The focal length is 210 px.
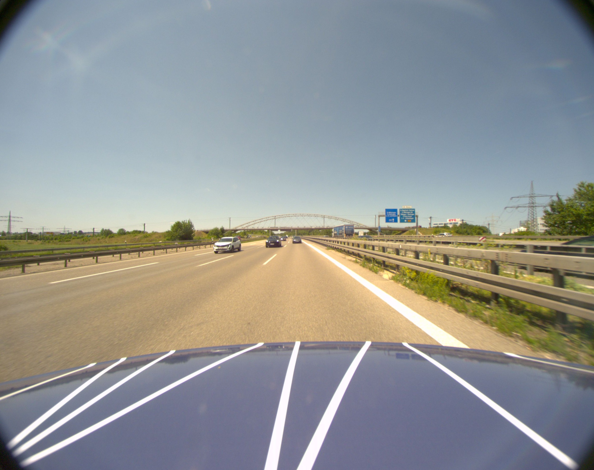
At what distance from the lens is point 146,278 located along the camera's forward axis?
9.16 metres

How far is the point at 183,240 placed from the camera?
61.9 m

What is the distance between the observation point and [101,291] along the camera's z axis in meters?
7.00

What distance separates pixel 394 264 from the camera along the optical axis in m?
7.46

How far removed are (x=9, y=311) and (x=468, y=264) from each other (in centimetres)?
1095

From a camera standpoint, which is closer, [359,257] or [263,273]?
[263,273]

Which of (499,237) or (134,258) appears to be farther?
(499,237)

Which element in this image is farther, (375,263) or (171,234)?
(171,234)

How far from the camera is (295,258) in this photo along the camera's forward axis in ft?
47.8

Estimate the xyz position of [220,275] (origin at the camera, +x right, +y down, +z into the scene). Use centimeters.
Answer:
(-345, 169, 931)

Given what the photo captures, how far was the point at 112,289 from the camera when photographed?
23.5ft

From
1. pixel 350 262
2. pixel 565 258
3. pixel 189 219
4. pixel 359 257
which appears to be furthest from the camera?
pixel 189 219

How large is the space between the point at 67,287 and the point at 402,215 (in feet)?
245

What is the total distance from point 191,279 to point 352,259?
956cm

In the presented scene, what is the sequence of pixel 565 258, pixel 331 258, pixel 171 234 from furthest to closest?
1. pixel 171 234
2. pixel 331 258
3. pixel 565 258

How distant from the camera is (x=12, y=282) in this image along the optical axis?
9.28 meters

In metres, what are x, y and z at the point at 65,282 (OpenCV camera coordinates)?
(-9.88, 1.90, 8.85)

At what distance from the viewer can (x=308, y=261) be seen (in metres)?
13.5

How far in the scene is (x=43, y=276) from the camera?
413 inches

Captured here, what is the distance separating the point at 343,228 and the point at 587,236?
38.0 m

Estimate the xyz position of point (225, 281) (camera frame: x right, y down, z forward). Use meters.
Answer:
(-2.77, 1.69, 7.96)

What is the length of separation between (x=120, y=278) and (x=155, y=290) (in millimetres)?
3945

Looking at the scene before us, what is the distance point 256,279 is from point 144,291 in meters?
3.65
